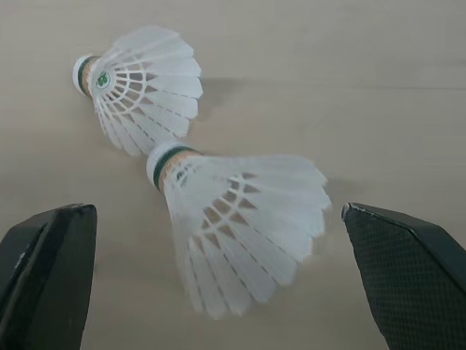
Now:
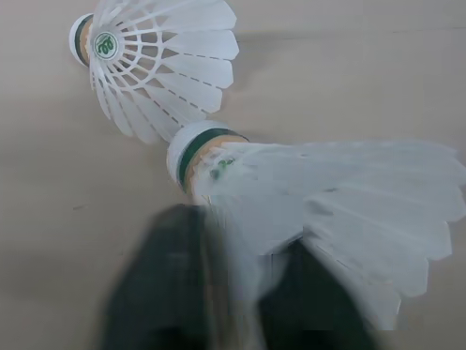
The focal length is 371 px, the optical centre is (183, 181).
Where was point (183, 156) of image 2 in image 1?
[157, 165]
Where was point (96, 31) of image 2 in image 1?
[97, 70]
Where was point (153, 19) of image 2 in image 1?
[140, 64]
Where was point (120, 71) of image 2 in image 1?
[111, 100]
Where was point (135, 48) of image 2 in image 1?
[124, 83]
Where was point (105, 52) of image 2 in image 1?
[100, 84]
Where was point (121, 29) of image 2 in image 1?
[115, 68]
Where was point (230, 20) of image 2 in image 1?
[196, 70]
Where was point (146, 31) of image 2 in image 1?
[134, 71]
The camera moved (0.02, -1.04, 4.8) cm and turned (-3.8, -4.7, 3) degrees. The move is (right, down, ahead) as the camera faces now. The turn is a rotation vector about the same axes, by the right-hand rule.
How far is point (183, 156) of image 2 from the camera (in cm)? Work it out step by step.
Same point in image 1: (157, 165)
Lens distortion: small
Corrected for the turn = (157, 165) rotated by (3.8, 4.7, -3) degrees = (186, 141)
Disparity in y = 141 - 156 = -15 px
Pixels from centre = 141 - 181 = -40 px
Depth = (focal length * move down - pixels from centre * move ahead) / disparity = (371 * (-1.04) - (-40) * 4.8) / (-15) = (-385.84 - (-192)) / (-15) = -193.84 / (-15) = 12.9 cm
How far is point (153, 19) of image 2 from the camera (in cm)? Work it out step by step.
Same point in image 1: (140, 64)
Lens distortion: small
Corrected for the turn = (140, 64) rotated by (3.8, 4.7, -3) degrees = (163, 39)
Disparity in y = 39 - 19 = 20 px
Pixels from centre = 39 - 181 = -142 px
Depth = (focal length * move down - pixels from centre * move ahead) / disparity = (371 * (-1.04) - (-142) * 4.8) / 20 = (-385.84 - (-681.6)) / 20 = 295.76 / 20 = 14.8 cm
